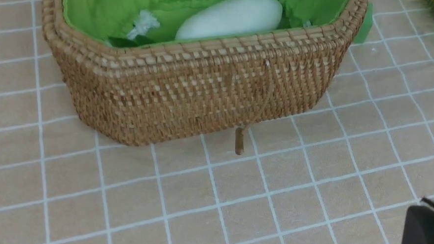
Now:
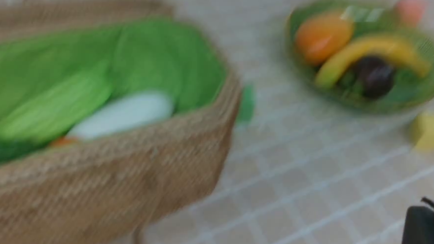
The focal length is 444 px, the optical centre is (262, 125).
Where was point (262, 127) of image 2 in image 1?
[377, 47]
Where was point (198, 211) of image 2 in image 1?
[297, 124]
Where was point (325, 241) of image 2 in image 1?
[420, 181]
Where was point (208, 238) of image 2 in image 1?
[302, 152]
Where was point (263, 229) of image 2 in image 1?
[358, 155]
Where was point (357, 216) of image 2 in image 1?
out of view
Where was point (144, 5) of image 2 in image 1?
out of view
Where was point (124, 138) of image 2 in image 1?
[243, 43]
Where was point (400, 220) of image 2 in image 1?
out of view
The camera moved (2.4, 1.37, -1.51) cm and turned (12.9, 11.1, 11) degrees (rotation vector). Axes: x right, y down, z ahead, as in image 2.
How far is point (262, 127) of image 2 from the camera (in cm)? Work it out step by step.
Same point in image 1: (377, 47)
Lens distortion: small
With the camera's turn undone = (377, 47) rotated by (-12.9, -11.1, -11) degrees = (281, 137)
Parallax in x = 281 − 262 = 19 px
Pixels from centre = 281 − 262 = 19 px
Depth = (focal length × move right − pixels from centre × move ahead) ÷ parallax = (444 × 2.4 − 19 × (-1.51)) ÷ 19 = (1065.6 − (-28.69)) ÷ 19 = 1094.29 ÷ 19 = 57.6 cm
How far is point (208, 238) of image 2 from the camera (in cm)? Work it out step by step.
Same point in image 1: (302, 152)
Lens distortion: small
With the camera's turn undone = (302, 152) rotated by (-12.9, -11.1, -11) degrees = (230, 255)
Parallax in x = 230 − 208 = 22 px
Pixels from centre = 230 − 262 = -32 px
Depth = (focal length × move right − pixels from centre × move ahead) ÷ parallax = (444 × 2.4 − (-32) × (-1.51)) ÷ 22 = (1065.6 − 48.32) ÷ 22 = 1017.28 ÷ 22 = 46.2 cm
